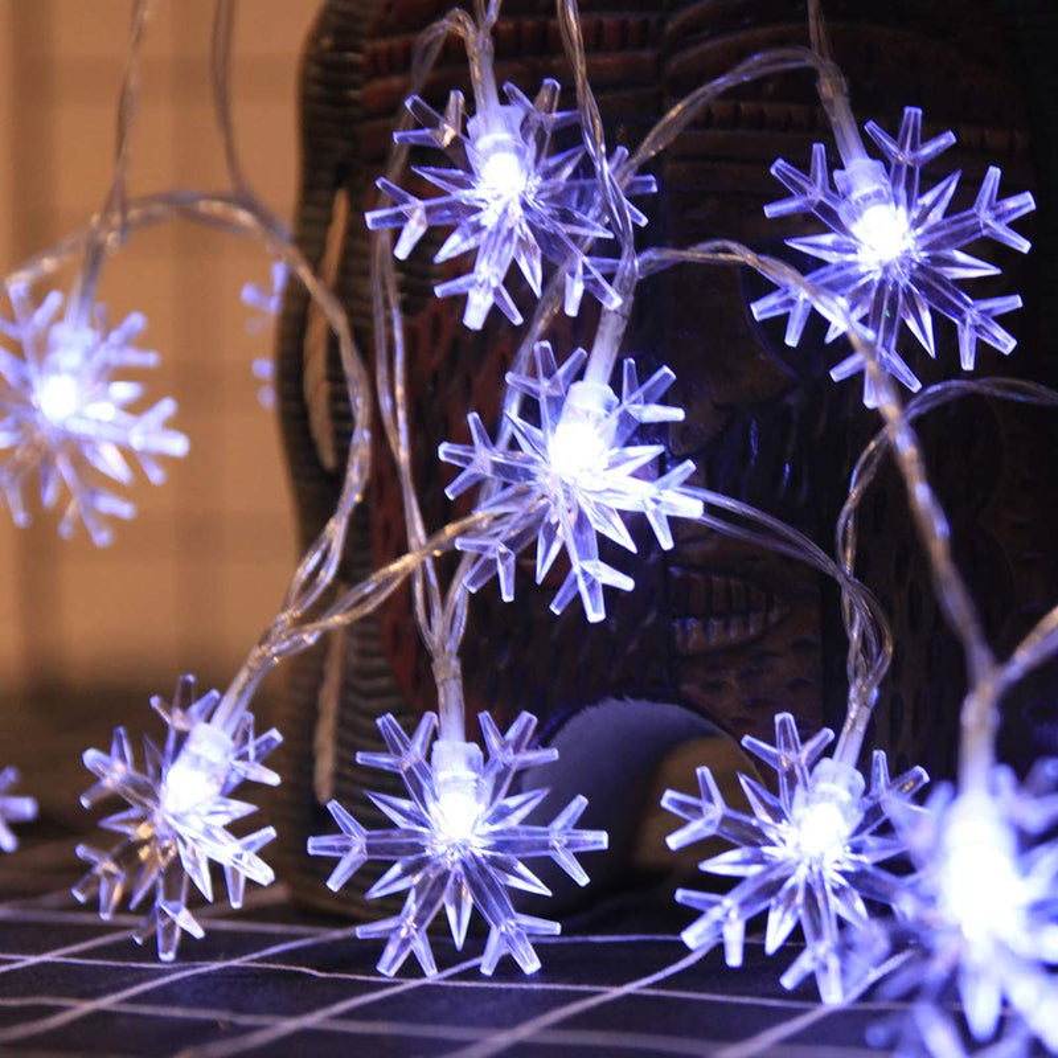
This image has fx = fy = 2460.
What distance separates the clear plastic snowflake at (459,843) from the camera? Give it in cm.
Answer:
Approximately 36 cm.
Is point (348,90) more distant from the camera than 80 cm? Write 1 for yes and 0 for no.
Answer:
0
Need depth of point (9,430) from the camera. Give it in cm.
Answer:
Approximately 40 cm.
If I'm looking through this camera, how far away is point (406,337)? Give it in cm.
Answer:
Approximately 41 cm.
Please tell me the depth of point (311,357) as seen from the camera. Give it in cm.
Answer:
Approximately 43 cm.
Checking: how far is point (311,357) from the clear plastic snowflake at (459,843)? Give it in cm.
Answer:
Approximately 11 cm.
